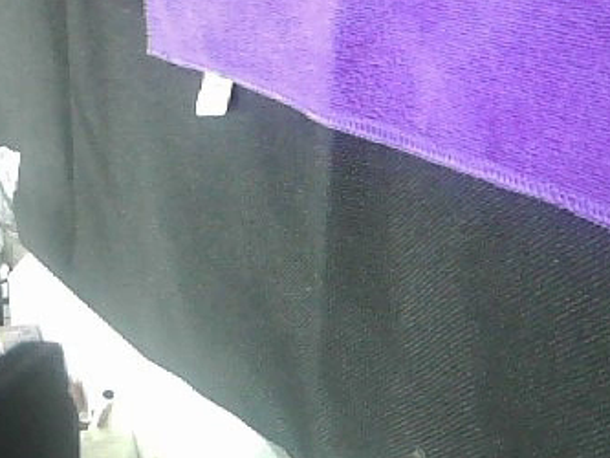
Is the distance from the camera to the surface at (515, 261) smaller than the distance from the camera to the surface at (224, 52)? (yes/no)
yes
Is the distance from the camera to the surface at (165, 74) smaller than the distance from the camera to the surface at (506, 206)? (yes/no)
no
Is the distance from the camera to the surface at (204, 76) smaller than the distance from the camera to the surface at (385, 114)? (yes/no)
no
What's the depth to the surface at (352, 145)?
~32.5 cm
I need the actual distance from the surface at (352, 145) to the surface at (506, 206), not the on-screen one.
~7.5 cm
